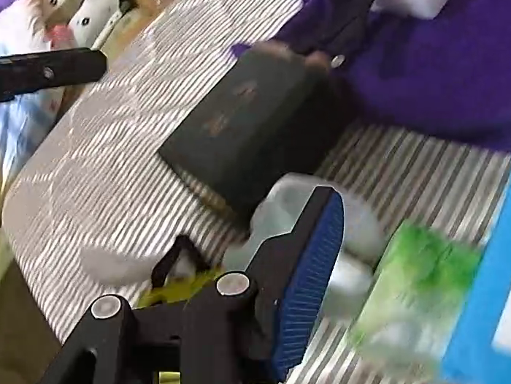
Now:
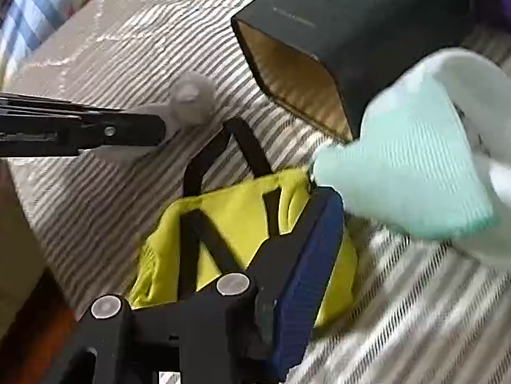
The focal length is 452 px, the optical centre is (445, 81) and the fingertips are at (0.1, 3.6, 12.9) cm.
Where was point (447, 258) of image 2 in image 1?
[321, 327]
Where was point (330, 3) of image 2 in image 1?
[215, 140]
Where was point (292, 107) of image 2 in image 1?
[216, 211]
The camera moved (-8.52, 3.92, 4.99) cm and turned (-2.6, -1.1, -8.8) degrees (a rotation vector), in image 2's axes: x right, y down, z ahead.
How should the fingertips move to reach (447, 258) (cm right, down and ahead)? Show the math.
Same point in image 1: (321, 327)
Lens distortion: too large to triangulate
Depth by eye ≈ 18.6 cm
Right of the camera ≈ 0.1 cm
Down from the camera ≈ 7.7 cm
Offset = (right, down, depth) - fingertips = (0.1, 7.7, 18.6) - (0.1, 3.6, 12.9) = (0.0, 4.1, 5.7) cm
Would closing now pinch that exact spot? no
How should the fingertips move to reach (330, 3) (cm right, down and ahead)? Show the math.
Same point in image 1: (215, 140)
Lens distortion: too large to triangulate
Depth by eye ≈ 20.8 cm
Right of the camera ≈ -5.5 cm
Down from the camera ≈ -3.7 cm
Offset = (right, down, depth) - fingertips = (-5.5, -3.7, 20.8) - (0.1, 3.6, 12.9) = (-5.6, -7.3, 7.9) cm
Would closing now pinch that exact spot? no
